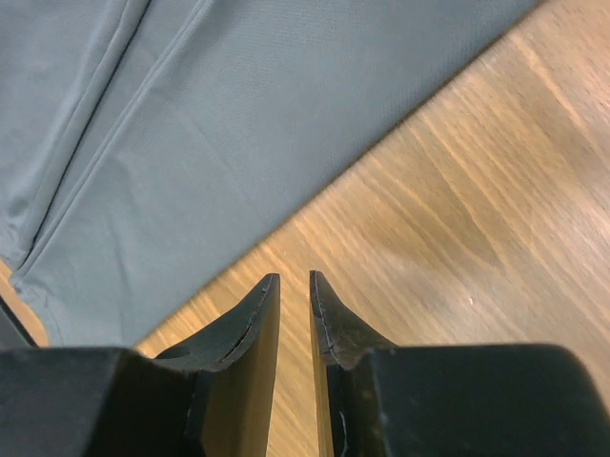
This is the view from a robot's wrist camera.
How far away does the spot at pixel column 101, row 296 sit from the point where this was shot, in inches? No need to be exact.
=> Close to 12 in.
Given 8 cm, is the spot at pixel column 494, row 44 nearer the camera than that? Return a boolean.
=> False
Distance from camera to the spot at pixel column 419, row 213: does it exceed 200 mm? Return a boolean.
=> False
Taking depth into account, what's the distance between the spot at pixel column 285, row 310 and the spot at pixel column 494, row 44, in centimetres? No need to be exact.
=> It's about 16 cm.
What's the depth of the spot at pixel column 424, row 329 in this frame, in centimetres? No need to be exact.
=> Somewhere near 18 cm.
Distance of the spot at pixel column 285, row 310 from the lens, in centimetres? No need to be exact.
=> About 21 cm.
